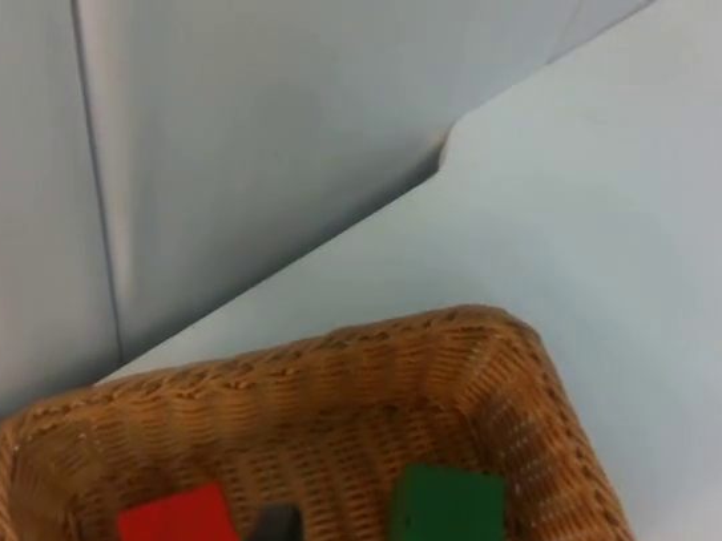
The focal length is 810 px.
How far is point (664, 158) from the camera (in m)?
0.616
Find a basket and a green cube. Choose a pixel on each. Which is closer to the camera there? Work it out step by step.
Basket: pixel (313, 424), depth ≈ 45.3 cm
Green cube: pixel (446, 519), depth ≈ 39.2 cm
Compare the depths: 39.2 < 45.3
Closer: green cube
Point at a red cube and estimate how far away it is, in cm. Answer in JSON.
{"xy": [180, 539], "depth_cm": 36.7}
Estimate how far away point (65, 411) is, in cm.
39.0
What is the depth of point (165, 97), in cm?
35.4
